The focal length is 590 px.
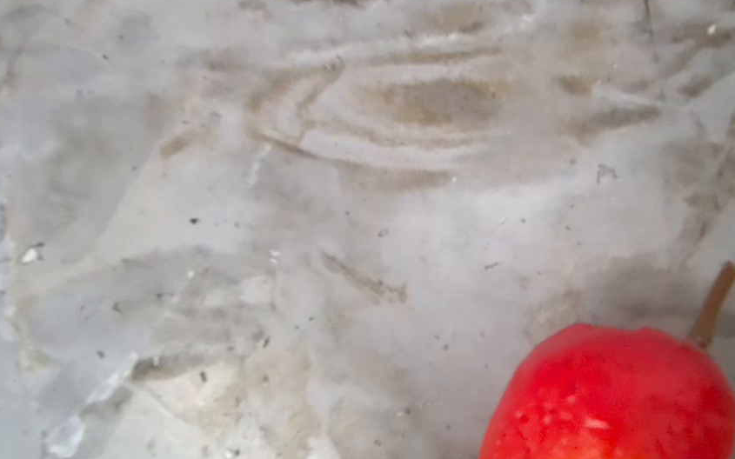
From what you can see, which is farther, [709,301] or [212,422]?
[212,422]

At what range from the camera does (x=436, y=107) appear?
0.395 feet

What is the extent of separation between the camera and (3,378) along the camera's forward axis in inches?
5.47

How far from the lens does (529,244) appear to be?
0.11 meters

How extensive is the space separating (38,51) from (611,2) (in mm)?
119

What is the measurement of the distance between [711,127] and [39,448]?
14.7 cm

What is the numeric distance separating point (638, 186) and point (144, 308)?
102mm

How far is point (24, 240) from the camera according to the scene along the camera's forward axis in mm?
141

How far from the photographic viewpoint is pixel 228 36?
0.442 feet

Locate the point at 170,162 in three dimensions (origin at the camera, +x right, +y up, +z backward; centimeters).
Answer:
(-3.8, 1.2, -13.5)

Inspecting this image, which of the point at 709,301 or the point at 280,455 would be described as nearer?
the point at 709,301

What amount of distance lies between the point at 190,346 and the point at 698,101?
0.365 feet

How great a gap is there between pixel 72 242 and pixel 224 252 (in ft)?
0.10

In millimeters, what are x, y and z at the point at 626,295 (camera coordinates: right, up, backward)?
(50, -12, -105)

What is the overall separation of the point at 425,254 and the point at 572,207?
30 mm

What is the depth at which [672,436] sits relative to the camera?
0.235 ft

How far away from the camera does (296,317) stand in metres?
0.12

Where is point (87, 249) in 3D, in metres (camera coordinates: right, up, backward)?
(-0.054, -0.005, -0.137)

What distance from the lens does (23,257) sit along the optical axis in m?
0.14

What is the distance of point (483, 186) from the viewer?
0.379 ft
